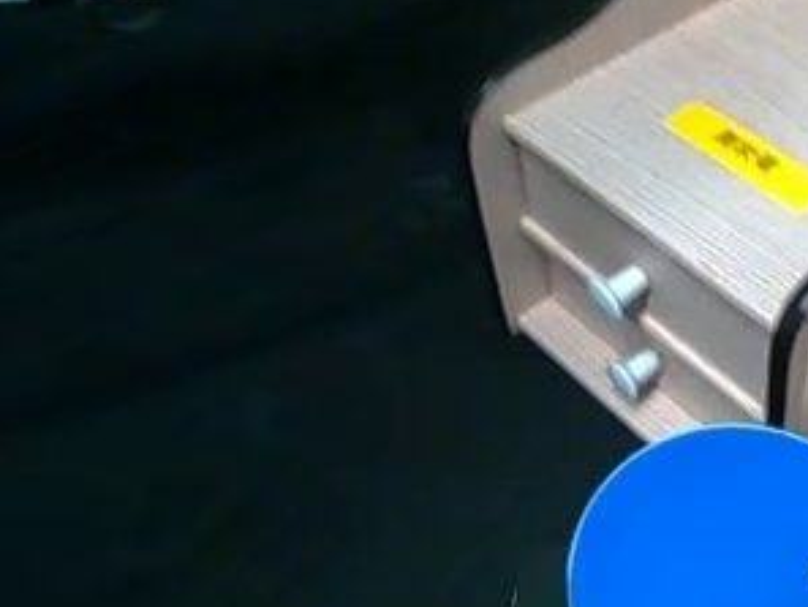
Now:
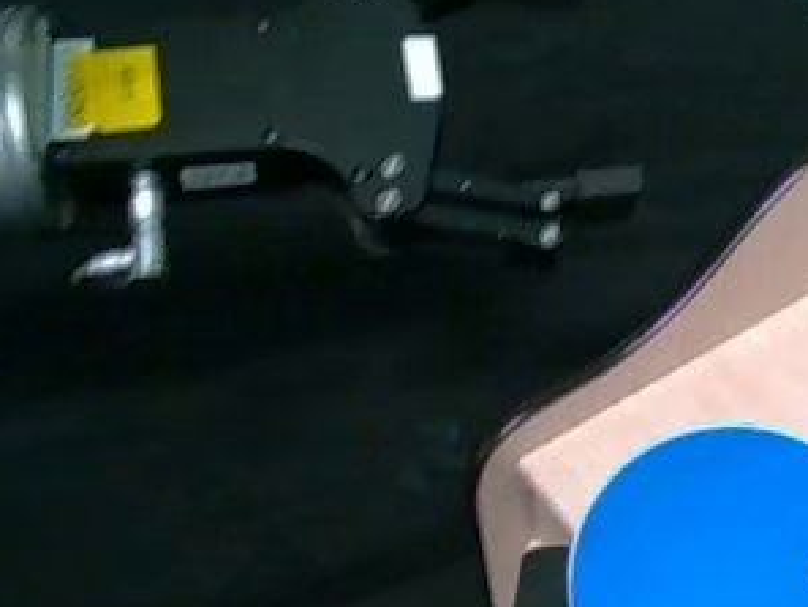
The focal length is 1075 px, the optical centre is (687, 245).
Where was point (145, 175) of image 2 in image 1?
out of view
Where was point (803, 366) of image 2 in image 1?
[754, 32]
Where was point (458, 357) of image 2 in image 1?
[441, 123]
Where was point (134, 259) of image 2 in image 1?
out of view
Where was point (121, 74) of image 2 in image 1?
out of view
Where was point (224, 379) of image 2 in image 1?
[224, 161]
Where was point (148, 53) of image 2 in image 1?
out of view
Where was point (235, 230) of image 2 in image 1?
[215, 44]
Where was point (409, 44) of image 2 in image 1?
out of view
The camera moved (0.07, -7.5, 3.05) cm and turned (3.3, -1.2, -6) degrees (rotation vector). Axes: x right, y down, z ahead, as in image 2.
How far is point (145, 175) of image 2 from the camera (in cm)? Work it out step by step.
Match in image 1: out of view, so can't triangulate
Depth ~ 27.0 cm
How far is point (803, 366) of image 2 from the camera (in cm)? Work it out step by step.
Match in image 1: (754, 32)
Lens distortion: small
Without the rotation = (754, 32) rotated by (-3.3, 1.2, 6) degrees = (794, 105)
Disparity in y = 105 - 366 = -261 px
Pixels from centre = 105 - 245 = -140 px
Depth = (focal length * move down - pixels from centre * move ahead) / disparity = (1075 * (-7.5) - (-140) * 3.05) / (-261) = (-8062.5 - (-427)) / (-261) = -7635.5 / (-261) = 29.3 cm
